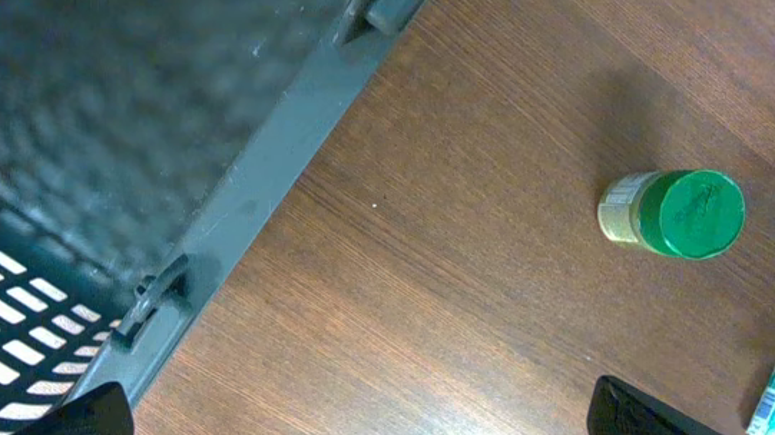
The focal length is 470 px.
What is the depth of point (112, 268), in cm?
36.8
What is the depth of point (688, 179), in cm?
33.5
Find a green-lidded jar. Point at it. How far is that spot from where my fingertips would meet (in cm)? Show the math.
Where the fingertips would meet: pixel (359, 405), depth ≈ 9.5 cm
Green-lidded jar: pixel (669, 212), depth ≈ 33.7 cm
Forward = object depth - fingertip depth = 33.7 - 9.5 = 24.2 cm
Right of the fingertips ≈ 22.4 cm
Down from the fingertips ≈ -5.5 cm
Distance = sqrt(forward^2 + right^2 + down^2) = sqrt(24.2^2 + 22.4^2 + (-5.5)^2) = 33.4 cm
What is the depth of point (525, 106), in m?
0.407
